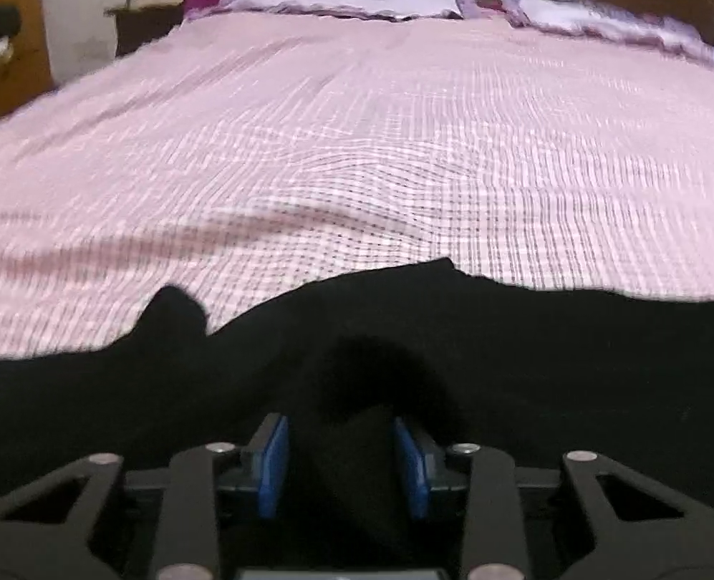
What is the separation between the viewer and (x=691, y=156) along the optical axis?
50.3 cm

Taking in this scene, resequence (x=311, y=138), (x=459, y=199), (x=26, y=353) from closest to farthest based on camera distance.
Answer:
1. (x=26, y=353)
2. (x=459, y=199)
3. (x=311, y=138)

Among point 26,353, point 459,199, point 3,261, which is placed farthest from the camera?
point 459,199

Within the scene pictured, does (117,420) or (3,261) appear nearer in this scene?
(117,420)

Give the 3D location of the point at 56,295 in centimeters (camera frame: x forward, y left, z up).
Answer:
(28.1, 17.8, -0.3)

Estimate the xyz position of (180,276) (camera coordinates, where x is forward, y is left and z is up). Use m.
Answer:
(0.296, 0.101, 0.008)

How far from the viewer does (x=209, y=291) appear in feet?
0.94

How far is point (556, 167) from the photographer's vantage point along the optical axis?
16.12 inches

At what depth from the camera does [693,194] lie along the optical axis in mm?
397

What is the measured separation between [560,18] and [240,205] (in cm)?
133.7

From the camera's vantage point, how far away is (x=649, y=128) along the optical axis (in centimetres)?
58.7

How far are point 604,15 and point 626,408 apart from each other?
1.57 meters

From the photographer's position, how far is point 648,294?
0.29m

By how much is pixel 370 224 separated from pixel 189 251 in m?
0.11

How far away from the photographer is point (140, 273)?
29.9cm

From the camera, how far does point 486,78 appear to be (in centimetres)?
72.4

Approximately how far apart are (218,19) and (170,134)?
80.2 cm

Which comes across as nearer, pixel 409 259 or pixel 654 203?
pixel 409 259

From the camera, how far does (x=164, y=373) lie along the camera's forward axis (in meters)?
0.21

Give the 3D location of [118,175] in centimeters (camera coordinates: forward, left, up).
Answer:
(41.5, 20.2, 9.8)

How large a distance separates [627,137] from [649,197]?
196 mm

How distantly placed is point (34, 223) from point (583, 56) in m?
1.03
